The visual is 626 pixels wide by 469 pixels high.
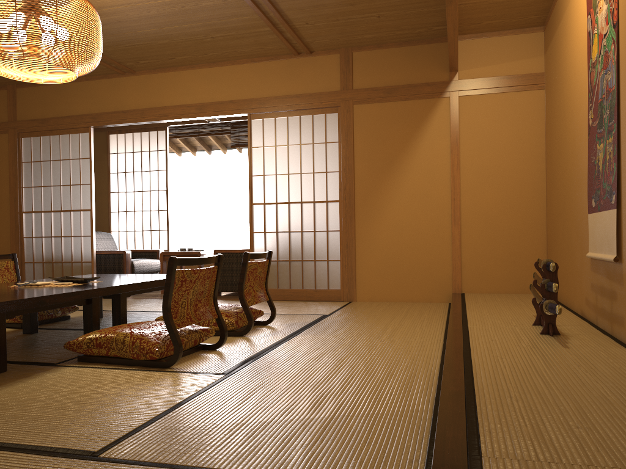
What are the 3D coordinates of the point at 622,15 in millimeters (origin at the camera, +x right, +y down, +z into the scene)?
(1472, -1093, 2576)

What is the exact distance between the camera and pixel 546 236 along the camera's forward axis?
4.87 m

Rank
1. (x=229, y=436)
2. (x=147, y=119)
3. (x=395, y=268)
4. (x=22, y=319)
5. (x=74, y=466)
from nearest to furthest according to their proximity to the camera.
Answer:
(x=74, y=466) < (x=229, y=436) < (x=22, y=319) < (x=395, y=268) < (x=147, y=119)

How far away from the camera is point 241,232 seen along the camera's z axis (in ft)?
46.0

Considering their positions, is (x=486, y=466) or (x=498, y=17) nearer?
(x=486, y=466)

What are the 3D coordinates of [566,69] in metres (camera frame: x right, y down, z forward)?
(1.83, -1.27, 3.92)

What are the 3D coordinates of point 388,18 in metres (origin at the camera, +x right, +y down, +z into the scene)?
(0.65, -1.94, 4.63)

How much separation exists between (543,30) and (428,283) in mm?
2501

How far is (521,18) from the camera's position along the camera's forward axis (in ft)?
15.3

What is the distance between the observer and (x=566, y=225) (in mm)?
3996

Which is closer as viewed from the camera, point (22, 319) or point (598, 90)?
point (598, 90)

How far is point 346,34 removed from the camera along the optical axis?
4979 mm

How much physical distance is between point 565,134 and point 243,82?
3178mm

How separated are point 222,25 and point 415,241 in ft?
8.60

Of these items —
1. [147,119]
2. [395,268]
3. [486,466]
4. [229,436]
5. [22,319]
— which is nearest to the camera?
[486,466]

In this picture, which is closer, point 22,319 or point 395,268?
point 22,319

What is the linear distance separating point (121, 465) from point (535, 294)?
261 centimetres

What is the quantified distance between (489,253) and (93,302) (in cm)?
344

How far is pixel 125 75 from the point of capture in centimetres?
597

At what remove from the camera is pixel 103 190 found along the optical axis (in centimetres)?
802

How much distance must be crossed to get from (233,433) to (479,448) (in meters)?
0.78

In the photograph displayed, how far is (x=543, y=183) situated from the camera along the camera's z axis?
16.0 ft

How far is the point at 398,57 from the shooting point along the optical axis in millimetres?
5205
